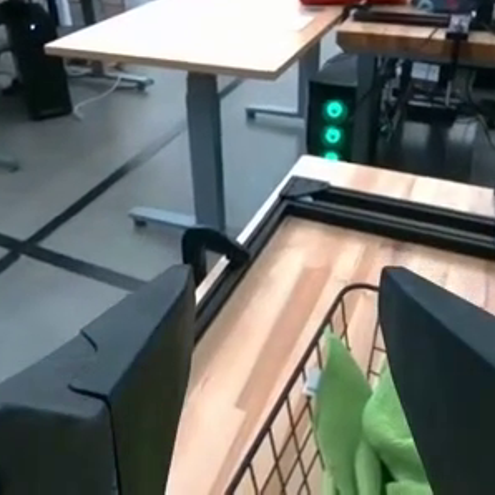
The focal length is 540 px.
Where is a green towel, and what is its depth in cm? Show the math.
Position in the image: (343, 394)
Opposite edges: (315, 412), (363, 415)
Span in pixels = √((363 − 315)² + (415 − 412)²) = 48 px
Actual span ≈ 3.6 cm
Depth = focal length × actual span ÷ span in pixels = 540 × 3.6 ÷ 48 = 40.5 cm
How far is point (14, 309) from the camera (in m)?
1.887
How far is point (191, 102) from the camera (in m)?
1.810
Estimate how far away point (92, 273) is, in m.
2.048
